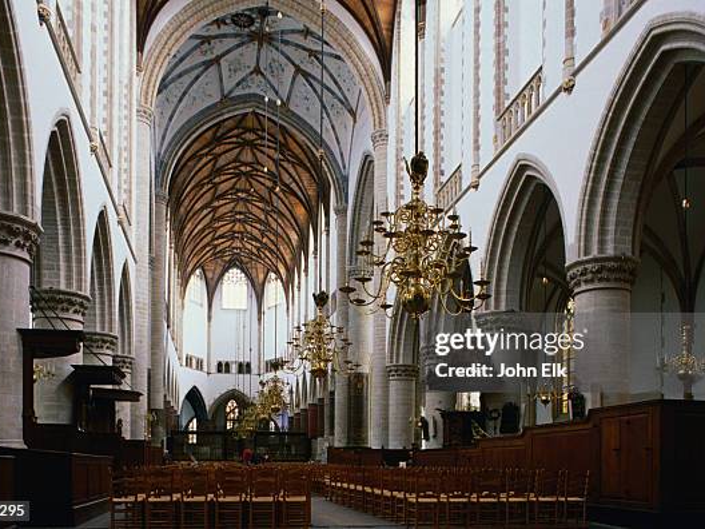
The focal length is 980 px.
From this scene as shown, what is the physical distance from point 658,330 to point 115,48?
15087 millimetres

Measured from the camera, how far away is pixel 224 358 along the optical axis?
70.4 meters

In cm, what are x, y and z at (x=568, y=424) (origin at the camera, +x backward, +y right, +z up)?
(-1437, 316, -234)

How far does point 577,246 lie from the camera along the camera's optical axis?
15.1 m

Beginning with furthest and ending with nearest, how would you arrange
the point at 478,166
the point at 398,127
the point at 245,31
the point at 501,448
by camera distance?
the point at 245,31
the point at 398,127
the point at 478,166
the point at 501,448

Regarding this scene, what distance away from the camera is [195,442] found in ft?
190

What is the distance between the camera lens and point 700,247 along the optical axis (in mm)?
23871

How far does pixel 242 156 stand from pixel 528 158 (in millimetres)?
32390

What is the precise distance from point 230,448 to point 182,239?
1205cm

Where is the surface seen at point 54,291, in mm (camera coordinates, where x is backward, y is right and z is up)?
(-16715, -5106, -468)

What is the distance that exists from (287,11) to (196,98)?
8423 millimetres

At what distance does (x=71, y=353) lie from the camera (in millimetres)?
13232

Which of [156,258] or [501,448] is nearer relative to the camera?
[501,448]

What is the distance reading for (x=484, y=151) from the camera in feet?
69.5

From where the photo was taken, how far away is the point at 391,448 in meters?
29.7

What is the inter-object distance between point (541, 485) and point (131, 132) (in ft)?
59.7

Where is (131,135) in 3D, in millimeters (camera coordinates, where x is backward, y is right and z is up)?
(-26897, -6081, 3546)

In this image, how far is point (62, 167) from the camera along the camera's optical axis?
15812 millimetres

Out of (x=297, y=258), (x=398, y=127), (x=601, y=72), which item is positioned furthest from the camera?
(x=297, y=258)

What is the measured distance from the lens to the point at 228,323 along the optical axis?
70.5 metres

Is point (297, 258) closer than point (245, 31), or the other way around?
point (245, 31)

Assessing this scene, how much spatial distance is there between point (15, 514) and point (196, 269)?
5781 cm
